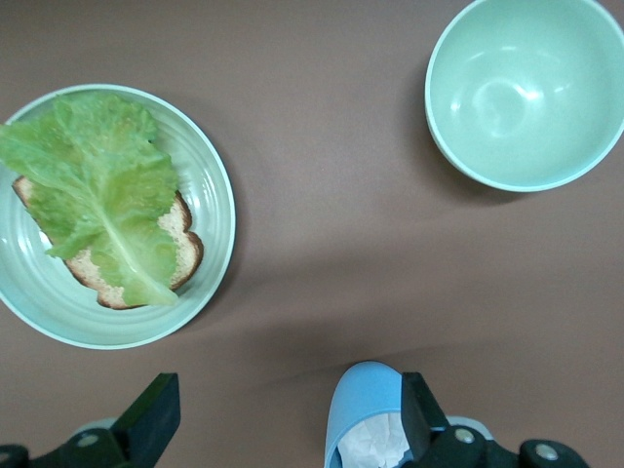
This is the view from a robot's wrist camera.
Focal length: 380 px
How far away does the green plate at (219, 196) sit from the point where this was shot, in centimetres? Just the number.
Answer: 29.4
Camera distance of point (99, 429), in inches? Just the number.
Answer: 4.3
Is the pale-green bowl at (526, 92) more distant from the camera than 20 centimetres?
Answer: yes
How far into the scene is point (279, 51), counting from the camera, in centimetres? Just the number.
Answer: 29.9
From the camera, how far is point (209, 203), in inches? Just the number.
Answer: 11.7
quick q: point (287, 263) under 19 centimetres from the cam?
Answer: no
